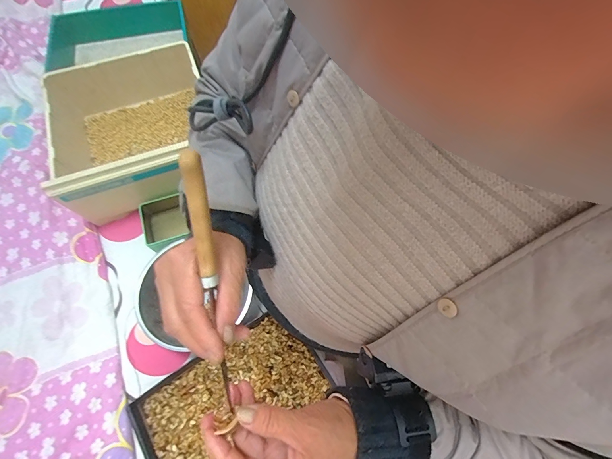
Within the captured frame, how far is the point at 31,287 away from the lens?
66.8cm

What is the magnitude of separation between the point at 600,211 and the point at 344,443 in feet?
0.76

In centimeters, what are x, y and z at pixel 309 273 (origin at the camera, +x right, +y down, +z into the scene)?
(0.3, 3.9, 26.5)

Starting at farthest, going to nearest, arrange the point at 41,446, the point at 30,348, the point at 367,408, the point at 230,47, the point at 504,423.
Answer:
1. the point at 30,348
2. the point at 41,446
3. the point at 230,47
4. the point at 367,408
5. the point at 504,423

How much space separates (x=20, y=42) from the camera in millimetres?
940

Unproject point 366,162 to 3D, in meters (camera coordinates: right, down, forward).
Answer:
(0.040, -0.044, 0.196)

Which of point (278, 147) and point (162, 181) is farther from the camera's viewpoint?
point (162, 181)

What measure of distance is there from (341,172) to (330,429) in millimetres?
203

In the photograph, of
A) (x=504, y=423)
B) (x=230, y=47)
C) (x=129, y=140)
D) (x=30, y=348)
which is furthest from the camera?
(x=129, y=140)

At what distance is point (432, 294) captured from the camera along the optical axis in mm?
194

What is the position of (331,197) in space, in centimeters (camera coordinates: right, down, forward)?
(1.9, -2.4, 22.0)

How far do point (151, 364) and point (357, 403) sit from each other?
1.880ft

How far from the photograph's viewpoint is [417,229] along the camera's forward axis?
0.19m

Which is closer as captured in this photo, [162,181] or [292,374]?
[292,374]

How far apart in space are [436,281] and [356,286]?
0.208ft

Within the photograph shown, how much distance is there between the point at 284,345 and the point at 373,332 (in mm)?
437

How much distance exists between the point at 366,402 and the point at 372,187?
19.4cm

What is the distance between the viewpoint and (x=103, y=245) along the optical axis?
2.421 feet

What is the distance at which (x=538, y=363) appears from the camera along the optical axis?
165 millimetres

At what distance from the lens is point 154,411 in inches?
23.49

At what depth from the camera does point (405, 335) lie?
0.715 feet

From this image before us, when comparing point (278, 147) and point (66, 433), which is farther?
point (66, 433)

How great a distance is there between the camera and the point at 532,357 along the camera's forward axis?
0.543 feet
